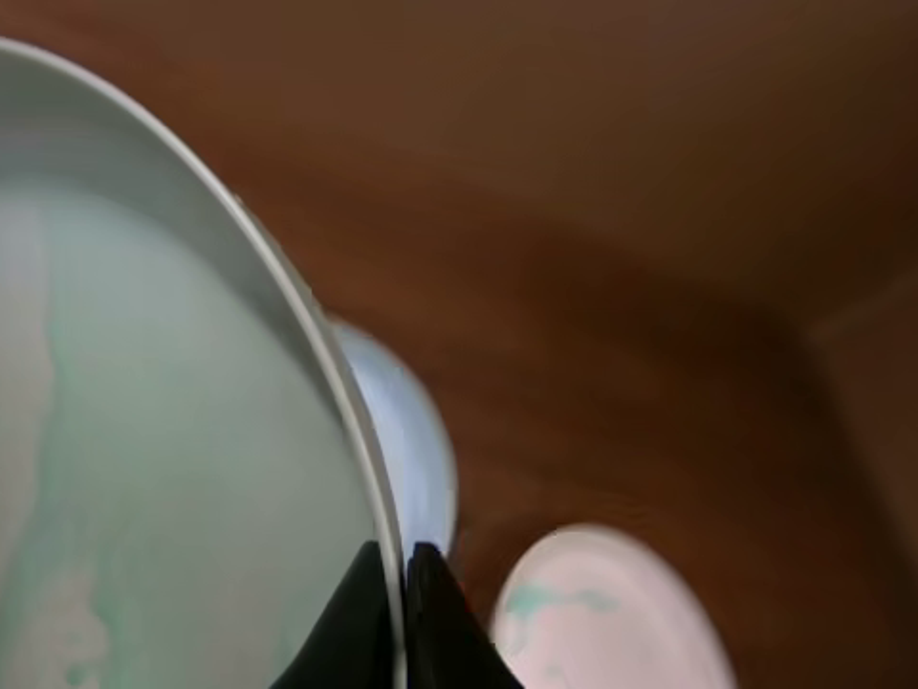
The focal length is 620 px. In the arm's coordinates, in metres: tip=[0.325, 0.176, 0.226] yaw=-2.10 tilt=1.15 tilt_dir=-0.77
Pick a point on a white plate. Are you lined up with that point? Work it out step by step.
White plate: pixel (605, 613)
Where the gripper would land if lowered vertically: below the picture
Error right in the picture ≈ 0.274 m
Error up in the picture ≈ 0.079 m
Picture right, in the arm's axes = (cos(yaw), sin(yaw)) = (cos(-2.10), sin(-2.10)) = (-0.505, -0.863)
Picture up, in the arm's axes = (-sin(yaw), cos(yaw)) = (0.863, -0.505)
Move = error right × picture right + error up × picture up = 0.274 × (-0.505, -0.863) + 0.079 × (0.863, -0.505) = (-0.070, -0.276) m
Goal = tip + move = (0.325, 0.176) + (-0.070, -0.276) = (0.255, -0.100) m
Distance to move = √((-0.070)² + (-0.276)²) = 0.285 m
Lined up (within 0.02 m)? 0.285 ≥ 0.02, so no
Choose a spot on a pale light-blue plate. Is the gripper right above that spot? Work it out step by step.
Pale light-blue plate: pixel (77, 383)
Where the gripper would land if lowered vertically: below the picture
Error right in the picture ≈ -0.054 m
Error up in the picture ≈ 0.040 m
Picture right, in the arm's axes = (cos(yaw), sin(yaw)) = (cos(-2.10), sin(-2.10)) = (-0.505, -0.863)
Picture up, in the arm's axes = (-sin(yaw), cos(yaw)) = (0.863, -0.505)
Move = error right × picture right + error up × picture up = -0.054 × (-0.505, -0.863) + 0.040 × (0.863, -0.505) = (0.062, 0.026) m
Goal = tip + move = (0.325, 0.176) + (0.062, 0.026) = (0.387, 0.202) m
Distance to move = √(0.062² + 0.026²) = 0.067 m
Lined up (within 0.02 m)? 0.067 ≥ 0.02, so no
